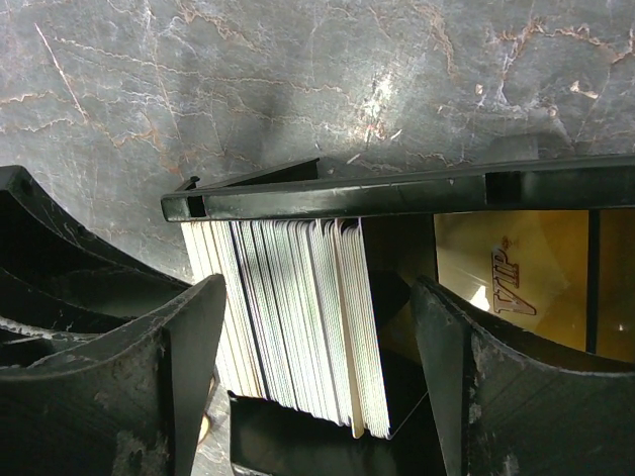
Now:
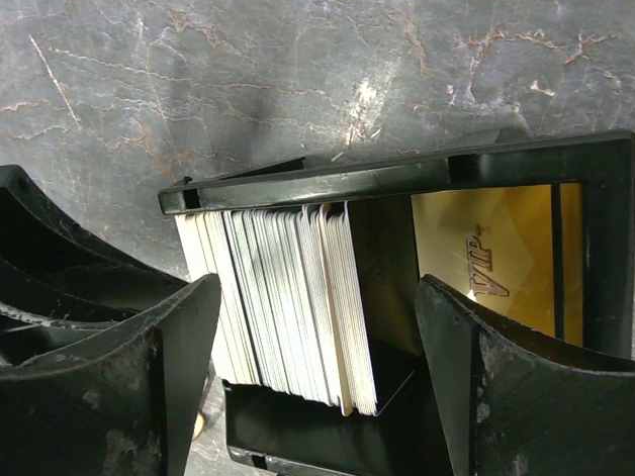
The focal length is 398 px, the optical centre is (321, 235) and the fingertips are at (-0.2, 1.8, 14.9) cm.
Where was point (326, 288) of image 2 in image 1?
[339, 303]
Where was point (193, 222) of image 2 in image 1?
[199, 230]
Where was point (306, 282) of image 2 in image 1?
[318, 296]
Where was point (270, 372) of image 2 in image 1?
[277, 386]
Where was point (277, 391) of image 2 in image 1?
[284, 406]
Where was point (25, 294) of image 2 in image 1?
[26, 306]
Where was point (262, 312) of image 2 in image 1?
[270, 325]
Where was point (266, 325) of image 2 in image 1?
[274, 338]
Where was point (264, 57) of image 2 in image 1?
[277, 50]
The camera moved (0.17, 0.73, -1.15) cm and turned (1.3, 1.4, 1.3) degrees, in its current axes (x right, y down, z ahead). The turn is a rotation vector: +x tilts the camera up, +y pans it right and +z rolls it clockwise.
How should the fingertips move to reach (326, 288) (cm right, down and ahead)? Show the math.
Match in image 1: (339, 303)
Lens distortion: small
With the camera's turn undone = (339, 303) rotated by (-1.3, -1.4, -1.3) degrees = (331, 312)
Disparity in y = 312 - 288 = 24 px
Pixels from centre = 312 - 235 = 77 px
Depth = (focal length · move down - pixels from centre · move ahead) / disparity = (398 · 0.73 - 77 · (-1.15)) / 24 = (290.54 - (-88.55)) / 24 = 379.09 / 24 = 15.8 cm
Right of the camera = (x - centre x) · depth / focal length = (326 - 321) · 15.8 / 398 = 0.2 cm
Down from the camera = (y - centre y) · depth / focal length = (288 - 235) · 15.8 / 398 = 2.1 cm
From the fingertips = (right, down, depth) - fingertips = (0.2, 2.1, 15.8) - (-0.2, 1.8, 14.9) = (0.4, 0.3, 0.9) cm
Would closing now pinch that exact spot? yes
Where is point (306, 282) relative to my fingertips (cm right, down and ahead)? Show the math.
Match in image 1: (318, 296)
Lens distortion: small
With the camera's turn undone = (318, 296) rotated by (-1.3, -1.4, -1.3) degrees = (310, 305)
Disparity in y = 305 - 282 = 23 px
Pixels from centre = 305 - 235 = 70 px
Depth = (focal length · move down - pixels from centre · move ahead) / disparity = (398 · 0.73 - 70 · (-1.15)) / 23 = (290.54 - (-80.5)) / 23 = 371.04 / 23 = 16.1 cm
Right of the camera = (x - centre x) · depth / focal length = (306 - 321) · 16.1 / 398 = -0.6 cm
Down from the camera = (y - centre y) · depth / focal length = (282 - 235) · 16.1 / 398 = 1.9 cm
From the fingertips = (right, down, depth) - fingertips = (-0.6, 1.9, 16.1) - (-0.2, 1.8, 14.9) = (-0.4, 0.1, 1.2) cm
Would closing now pinch that exact spot? maybe
